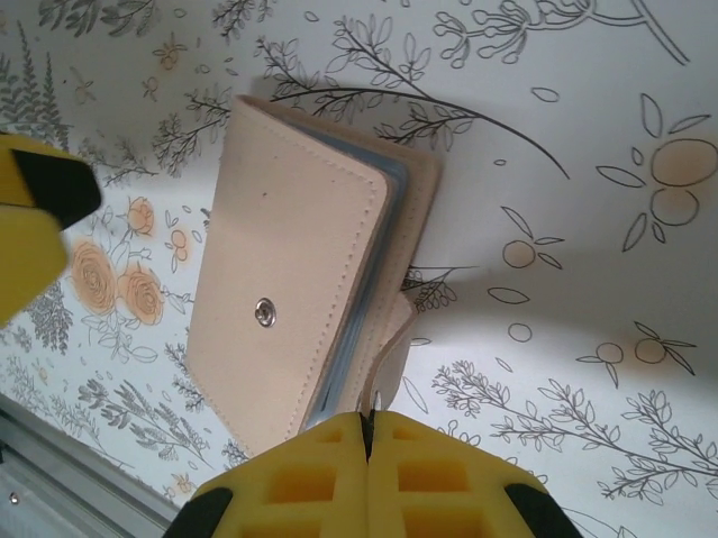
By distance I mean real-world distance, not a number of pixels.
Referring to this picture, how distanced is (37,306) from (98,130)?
0.130m

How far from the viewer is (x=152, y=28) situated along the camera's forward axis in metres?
0.173

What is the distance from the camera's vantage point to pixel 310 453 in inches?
2.87

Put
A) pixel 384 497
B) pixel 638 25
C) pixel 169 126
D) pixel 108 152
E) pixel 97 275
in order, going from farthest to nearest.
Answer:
pixel 97 275 → pixel 108 152 → pixel 169 126 → pixel 638 25 → pixel 384 497

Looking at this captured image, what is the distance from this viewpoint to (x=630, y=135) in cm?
10.3

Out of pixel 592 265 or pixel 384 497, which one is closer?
pixel 384 497

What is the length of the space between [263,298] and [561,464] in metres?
0.100

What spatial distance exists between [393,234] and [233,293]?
0.187 ft

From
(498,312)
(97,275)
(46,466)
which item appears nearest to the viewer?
(498,312)

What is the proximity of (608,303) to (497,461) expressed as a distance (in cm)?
6.5

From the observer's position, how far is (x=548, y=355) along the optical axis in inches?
4.82

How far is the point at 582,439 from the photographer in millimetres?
122

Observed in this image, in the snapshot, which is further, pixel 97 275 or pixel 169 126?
pixel 97 275

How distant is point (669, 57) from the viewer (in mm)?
97

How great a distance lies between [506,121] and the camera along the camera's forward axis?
116 mm

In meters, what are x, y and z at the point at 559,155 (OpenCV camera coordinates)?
(0.051, -0.029, 0.111)

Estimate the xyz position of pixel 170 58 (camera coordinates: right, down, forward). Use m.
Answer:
(-0.074, -0.083, 0.172)

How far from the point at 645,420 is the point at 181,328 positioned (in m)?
0.180

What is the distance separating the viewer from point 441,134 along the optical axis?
12.5cm

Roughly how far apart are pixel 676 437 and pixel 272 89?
0.519 ft

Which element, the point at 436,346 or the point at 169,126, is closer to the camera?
the point at 436,346

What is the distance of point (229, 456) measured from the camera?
7.93 inches

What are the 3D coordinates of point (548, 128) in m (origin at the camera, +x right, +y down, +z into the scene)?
(0.049, -0.036, 0.111)
